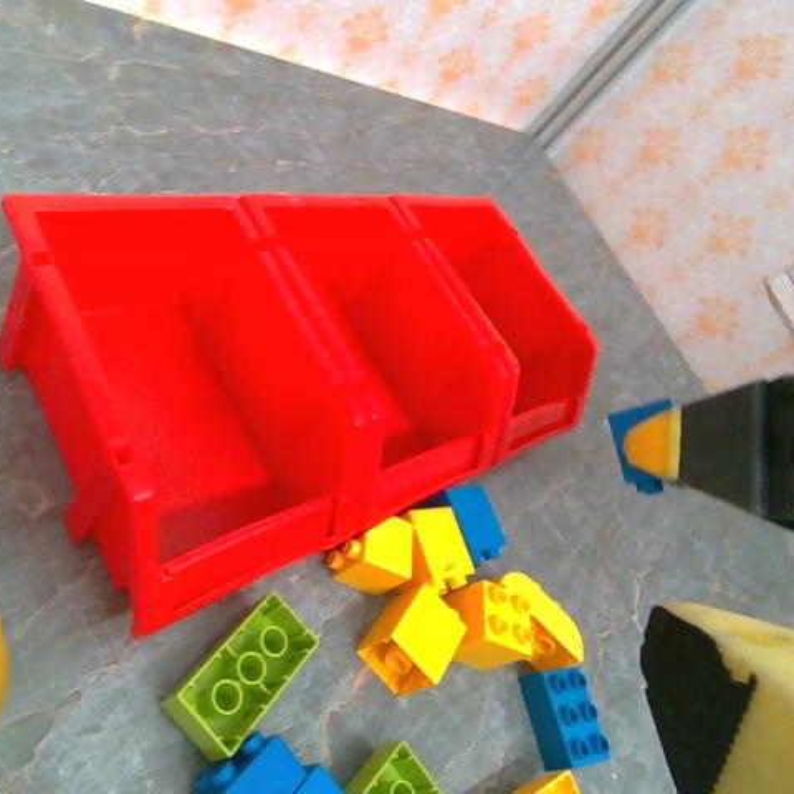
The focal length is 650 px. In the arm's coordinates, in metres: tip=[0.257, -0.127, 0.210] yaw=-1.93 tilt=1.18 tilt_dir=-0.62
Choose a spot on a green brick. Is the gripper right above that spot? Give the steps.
Green brick: at (217, 707)
Going straight down, the gripper lands at: (33, 788)
Offset right in the image ≈ 0.059 m
Offset up in the image ≈ 0.030 m
Image right, in the arm's axes = (cos(yaw), sin(yaw)) = (cos(-1.93), sin(-1.93)) = (-0.352, -0.936)
Image up, in the arm's axes = (-sin(yaw), cos(yaw)) = (0.936, -0.352)
Move = offset right · image right + offset up · image up = 0.059 · (-0.352, -0.936) + 0.030 · (0.936, -0.352) = (0.007, -0.066) m
Target = tip + move = (0.257, -0.127) + (0.007, -0.066) = (0.264, -0.193) m
Distance to move = √(0.007² + (-0.066)²) = 0.066 m
Lined up (within 0.02 m)? 0.066 ≥ 0.02, so no
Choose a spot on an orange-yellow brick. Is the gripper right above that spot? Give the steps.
Orange-yellow brick: at (497, 640)
Going straight down, the gripper lands at: (33, 788)
Offset right in the image ≈ 0.198 m
Offset up in the image ≈ 0.072 m
Image right, in the arm's axes = (cos(yaw), sin(yaw)) = (cos(-1.93), sin(-1.93)) = (-0.352, -0.936)
Image up, in the arm's axes = (-sin(yaw), cos(yaw)) = (0.936, -0.352)
Move = offset right · image right + offset up · image up = 0.198 · (-0.352, -0.936) + 0.072 · (0.936, -0.352) = (-0.002, -0.211) m
Target = tip + move = (0.257, -0.127) + (-0.002, -0.211) = (0.255, -0.338) m
Distance to move = √((-0.002)² + (-0.211)²) = 0.211 m
Lined up (within 0.02 m)? 0.211 ≥ 0.02, so no
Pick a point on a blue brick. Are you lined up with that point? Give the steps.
Blue brick: at (563, 715)
Going straight down, the gripper lands at: (33, 788)
Offset right in the image ≈ 0.256 m
Offset up in the image ≈ 0.046 m
Image right, in the arm's axes = (cos(yaw), sin(yaw)) = (cos(-1.93), sin(-1.93)) = (-0.352, -0.936)
Image up, in the arm's axes = (-sin(yaw), cos(yaw)) = (0.936, -0.352)
Move = offset right · image right + offset up · image up = 0.256 · (-0.352, -0.936) + 0.046 · (0.936, -0.352) = (-0.047, -0.256) m
Target = tip + move = (0.257, -0.127) + (-0.047, -0.256) = (0.210, -0.383) m
Distance to move = √((-0.047)² + (-0.256)²) = 0.260 m
Lined up (within 0.02 m)? 0.260 ≥ 0.02, so no
